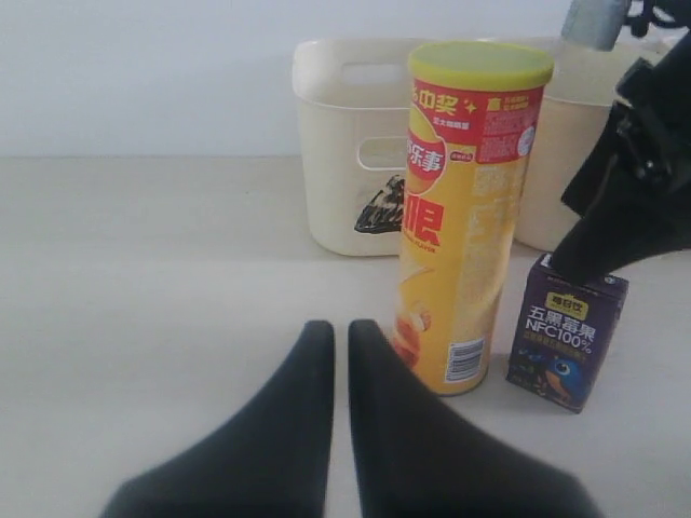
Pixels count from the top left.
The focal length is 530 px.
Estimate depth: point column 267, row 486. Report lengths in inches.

2.1

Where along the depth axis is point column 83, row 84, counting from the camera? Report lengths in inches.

24.8

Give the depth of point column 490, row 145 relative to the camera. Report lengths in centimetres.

24.6

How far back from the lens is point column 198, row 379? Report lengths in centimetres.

35.9

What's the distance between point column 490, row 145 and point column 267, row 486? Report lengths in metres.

0.217

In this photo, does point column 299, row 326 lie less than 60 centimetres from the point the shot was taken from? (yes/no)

yes

